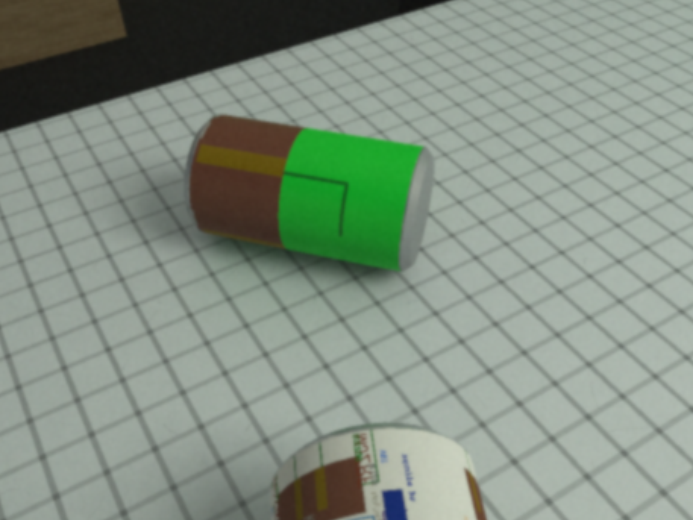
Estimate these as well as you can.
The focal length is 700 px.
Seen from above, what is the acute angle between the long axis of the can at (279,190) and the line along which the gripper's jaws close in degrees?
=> 16°
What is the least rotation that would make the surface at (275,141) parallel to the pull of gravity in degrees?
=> 82°
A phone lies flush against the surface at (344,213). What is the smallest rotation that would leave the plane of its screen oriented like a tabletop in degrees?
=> 63°
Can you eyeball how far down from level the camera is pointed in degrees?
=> 44°
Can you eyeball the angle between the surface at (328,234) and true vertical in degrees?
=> 3°
